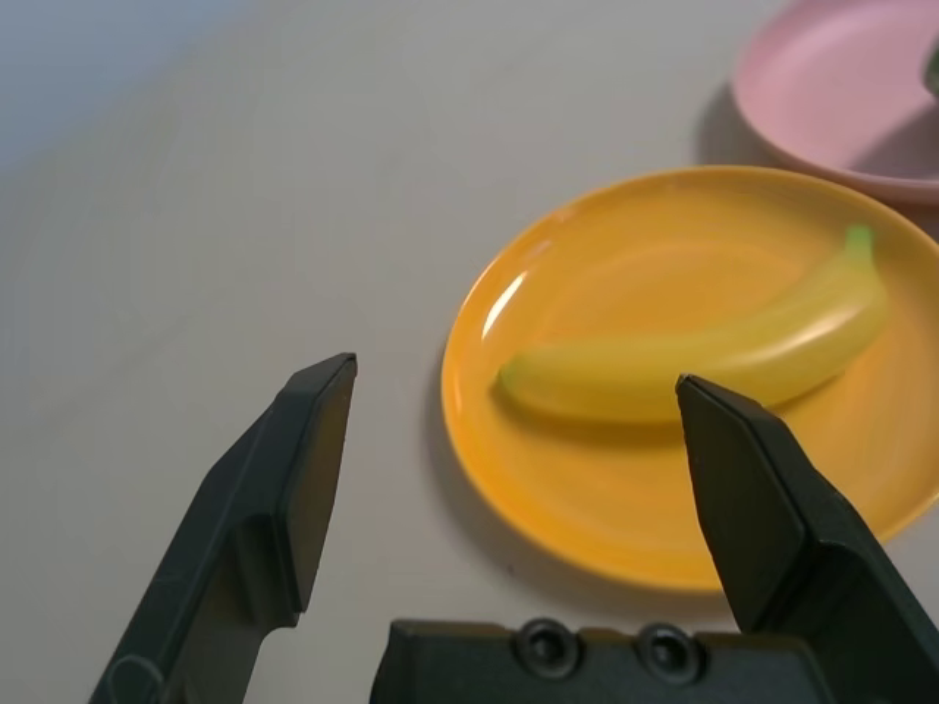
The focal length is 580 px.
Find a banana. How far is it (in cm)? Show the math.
Pixel: (771, 355)
Endpoints: (555, 414), (882, 289)
Size in the image = √((882 - 555)² + (414 - 289)²) = 350 px
Physical size ≈ 12.9 cm
Depth = focal length · physical size / size in the image = 580 · 12.9 / 350 = 21.4 cm
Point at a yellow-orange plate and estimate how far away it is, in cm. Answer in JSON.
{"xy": [677, 250], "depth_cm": 26.1}
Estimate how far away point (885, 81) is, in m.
0.27
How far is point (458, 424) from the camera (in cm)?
24.0
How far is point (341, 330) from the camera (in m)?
0.33
